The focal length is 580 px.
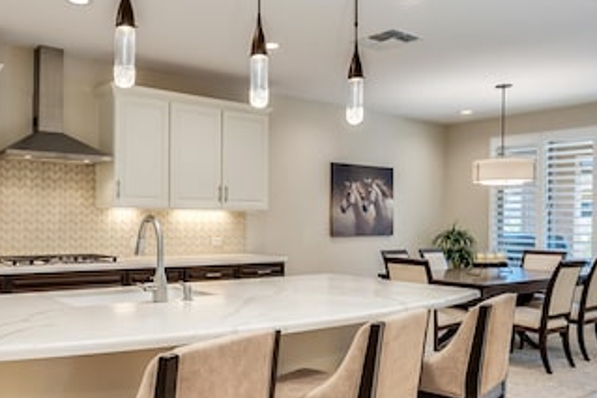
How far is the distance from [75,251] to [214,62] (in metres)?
2.13

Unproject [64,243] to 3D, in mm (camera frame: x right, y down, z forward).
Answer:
(-2060, 395, 4845)

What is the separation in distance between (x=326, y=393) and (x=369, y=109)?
6011mm

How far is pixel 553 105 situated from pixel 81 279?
20.2ft

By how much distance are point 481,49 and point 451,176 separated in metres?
4.01

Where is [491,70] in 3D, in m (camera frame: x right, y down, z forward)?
(1.72, -1.19, 5.93)

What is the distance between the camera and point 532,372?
5.49 m

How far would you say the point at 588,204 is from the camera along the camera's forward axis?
7751 mm

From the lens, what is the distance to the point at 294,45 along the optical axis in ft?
16.1

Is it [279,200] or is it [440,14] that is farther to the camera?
[279,200]

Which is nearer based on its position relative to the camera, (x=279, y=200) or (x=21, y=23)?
(x=21, y=23)

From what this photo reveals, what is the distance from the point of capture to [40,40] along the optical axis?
14.5 ft

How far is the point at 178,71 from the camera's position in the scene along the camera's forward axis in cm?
559

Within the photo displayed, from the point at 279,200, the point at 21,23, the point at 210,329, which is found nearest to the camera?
the point at 210,329

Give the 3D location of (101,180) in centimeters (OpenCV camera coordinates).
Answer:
(-177, -17, 501)

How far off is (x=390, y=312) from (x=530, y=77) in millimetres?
4558

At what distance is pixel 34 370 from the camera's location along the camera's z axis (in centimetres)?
190

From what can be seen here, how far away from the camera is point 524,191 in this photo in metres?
8.28

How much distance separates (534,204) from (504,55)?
3290mm

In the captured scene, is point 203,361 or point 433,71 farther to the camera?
point 433,71

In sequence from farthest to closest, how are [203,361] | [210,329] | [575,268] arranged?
[575,268] → [210,329] → [203,361]

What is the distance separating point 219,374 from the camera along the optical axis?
1.58 metres

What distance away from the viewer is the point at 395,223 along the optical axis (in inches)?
325
